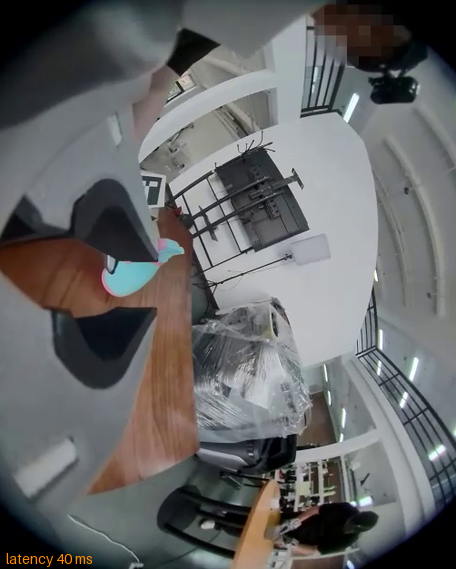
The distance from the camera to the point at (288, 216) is 1.4 metres.
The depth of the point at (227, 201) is 1.6 metres.
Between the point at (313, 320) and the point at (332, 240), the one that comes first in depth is the point at (332, 240).
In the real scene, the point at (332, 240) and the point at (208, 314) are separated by 1.9 metres, point to point.
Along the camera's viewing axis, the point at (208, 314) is 1.8 metres out.
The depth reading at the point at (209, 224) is 1.5 metres.
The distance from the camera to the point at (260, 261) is 1.7 metres.
